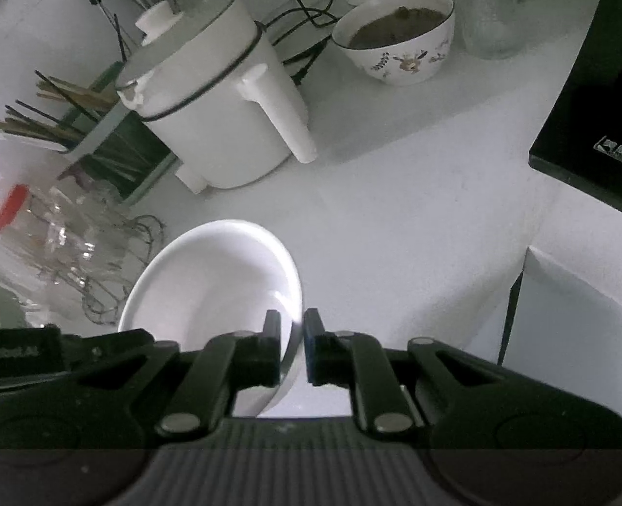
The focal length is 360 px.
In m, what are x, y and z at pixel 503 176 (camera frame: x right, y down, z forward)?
(0.166, -0.063, 0.272)

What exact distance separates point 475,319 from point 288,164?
0.27 m

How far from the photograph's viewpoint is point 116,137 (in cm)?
45.0

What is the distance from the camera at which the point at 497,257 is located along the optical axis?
9.56 inches

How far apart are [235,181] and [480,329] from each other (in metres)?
0.30

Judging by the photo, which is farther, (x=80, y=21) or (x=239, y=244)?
(x=80, y=21)

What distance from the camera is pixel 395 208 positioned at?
0.31 metres

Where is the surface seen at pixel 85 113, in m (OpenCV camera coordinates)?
(-0.312, -0.191, 0.398)

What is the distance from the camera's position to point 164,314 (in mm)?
183

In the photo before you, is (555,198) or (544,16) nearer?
(555,198)

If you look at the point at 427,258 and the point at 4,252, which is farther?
the point at 4,252

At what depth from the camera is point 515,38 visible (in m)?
0.32

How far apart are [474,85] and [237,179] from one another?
0.29 metres

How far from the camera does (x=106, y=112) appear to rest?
1.389ft

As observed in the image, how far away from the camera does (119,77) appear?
1.022 feet

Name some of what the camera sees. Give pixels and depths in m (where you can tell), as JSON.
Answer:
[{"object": "black cooktop", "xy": [614, 125]}, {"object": "chopstick holder", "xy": [107, 149], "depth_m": 0.449}]

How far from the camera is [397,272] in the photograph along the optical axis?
27.5 cm

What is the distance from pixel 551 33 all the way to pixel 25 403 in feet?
1.82
